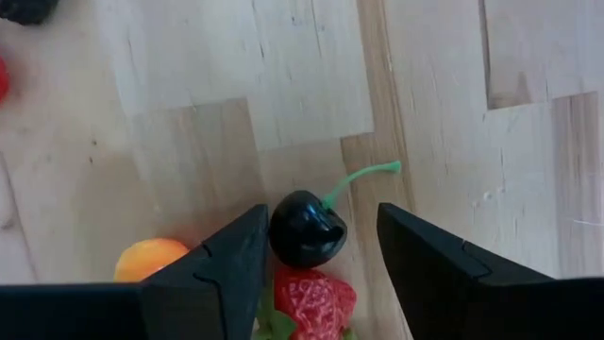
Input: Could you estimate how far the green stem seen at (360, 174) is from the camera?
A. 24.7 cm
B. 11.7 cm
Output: B. 11.7 cm
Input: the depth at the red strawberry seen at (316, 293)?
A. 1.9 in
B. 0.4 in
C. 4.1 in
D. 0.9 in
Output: C. 4.1 in
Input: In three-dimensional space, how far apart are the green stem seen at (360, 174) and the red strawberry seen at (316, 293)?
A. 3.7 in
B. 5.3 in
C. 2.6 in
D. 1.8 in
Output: D. 1.8 in
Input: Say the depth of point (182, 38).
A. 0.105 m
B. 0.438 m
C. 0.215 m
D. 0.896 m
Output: A. 0.105 m
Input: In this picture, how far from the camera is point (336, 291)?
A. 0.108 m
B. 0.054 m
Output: A. 0.108 m
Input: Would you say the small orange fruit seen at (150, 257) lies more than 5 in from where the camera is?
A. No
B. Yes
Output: A. No
